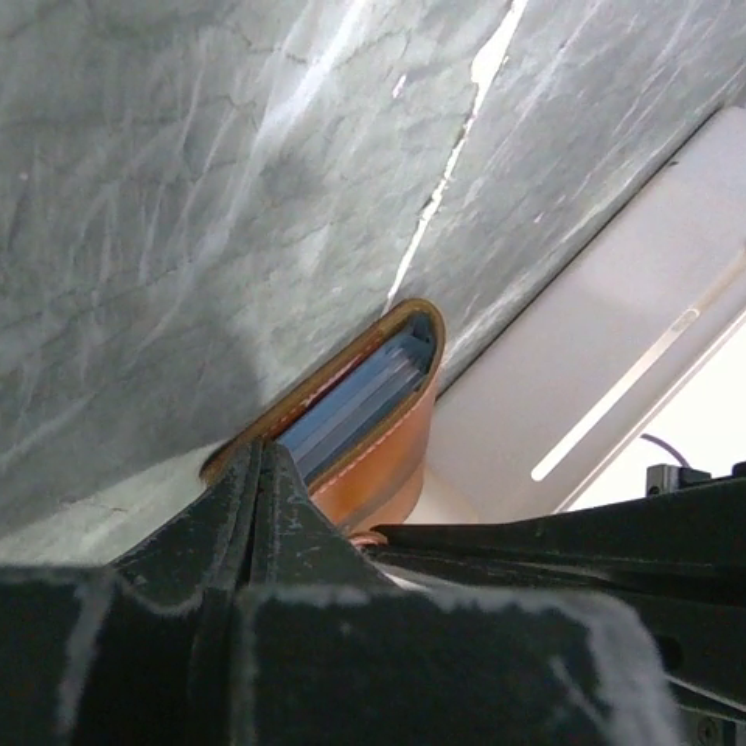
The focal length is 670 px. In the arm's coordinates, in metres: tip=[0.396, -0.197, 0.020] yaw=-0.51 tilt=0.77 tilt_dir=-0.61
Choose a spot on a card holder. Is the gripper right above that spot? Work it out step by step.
Card holder: pixel (352, 418)
Where the gripper would land: (237, 427)
Gap right in the picture ≈ 0.024 m
Gap up in the picture ≈ -0.007 m
Picture right, in the arm's axes = (cos(yaw), sin(yaw)) = (cos(-0.51), sin(-0.51)) = (0.873, -0.488)
Picture up, in the arm's axes = (-sin(yaw), cos(yaw)) = (0.488, 0.873)
Move = gap right × picture right + gap up × picture up = 0.024 × (0.873, -0.488) + (-0.007) × (0.488, 0.873) = (0.018, -0.018) m
Target = tip + move = (0.396, -0.197) + (0.018, -0.018) = (0.414, -0.215) m
Distance to move = √(0.018² + (-0.018)²) = 0.025 m
Lined up (within 0.02 m)? 0.025 ≥ 0.02, so no
